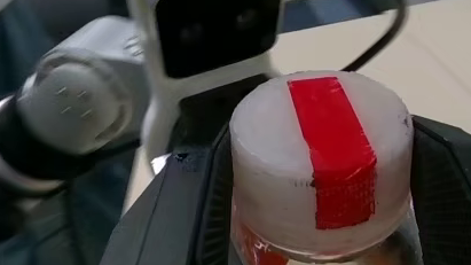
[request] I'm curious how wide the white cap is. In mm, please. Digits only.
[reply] 34
